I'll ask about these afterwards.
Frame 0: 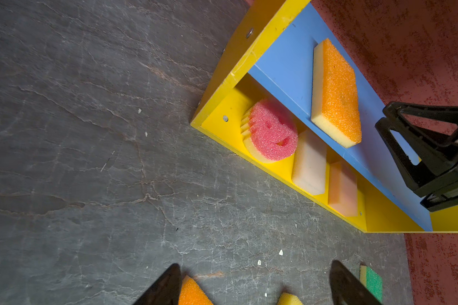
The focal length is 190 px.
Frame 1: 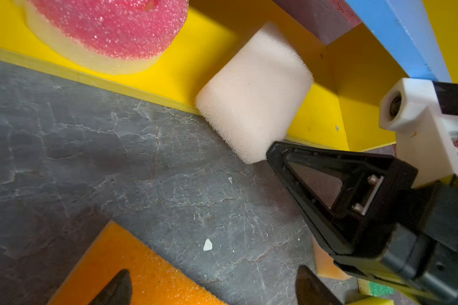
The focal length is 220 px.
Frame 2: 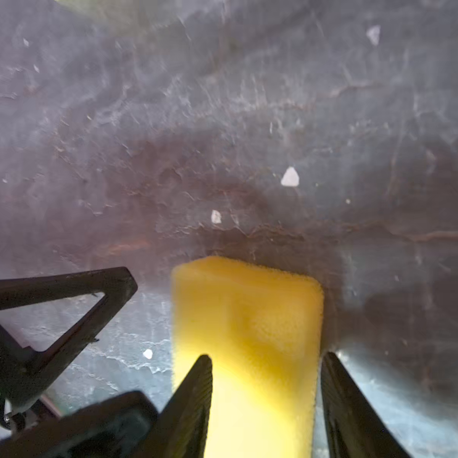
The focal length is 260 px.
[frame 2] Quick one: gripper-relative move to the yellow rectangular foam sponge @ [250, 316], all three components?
left by 0.4 cm / up by 0.9 cm / forward by 1.5 cm
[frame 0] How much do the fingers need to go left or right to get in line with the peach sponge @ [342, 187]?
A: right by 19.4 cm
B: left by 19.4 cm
A
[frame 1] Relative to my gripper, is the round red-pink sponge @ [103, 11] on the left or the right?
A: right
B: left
B
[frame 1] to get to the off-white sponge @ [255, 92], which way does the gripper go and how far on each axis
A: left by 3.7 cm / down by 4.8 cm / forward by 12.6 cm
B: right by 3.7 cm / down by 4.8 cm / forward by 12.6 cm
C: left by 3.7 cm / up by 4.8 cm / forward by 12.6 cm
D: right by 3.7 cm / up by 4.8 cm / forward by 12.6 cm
D
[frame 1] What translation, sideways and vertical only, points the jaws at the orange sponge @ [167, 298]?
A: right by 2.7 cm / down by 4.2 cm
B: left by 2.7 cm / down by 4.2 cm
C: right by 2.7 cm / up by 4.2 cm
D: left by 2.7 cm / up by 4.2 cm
B
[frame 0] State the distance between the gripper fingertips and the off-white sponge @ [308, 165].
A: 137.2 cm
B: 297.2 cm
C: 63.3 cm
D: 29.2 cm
D
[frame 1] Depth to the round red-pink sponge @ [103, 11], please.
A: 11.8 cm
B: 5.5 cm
A
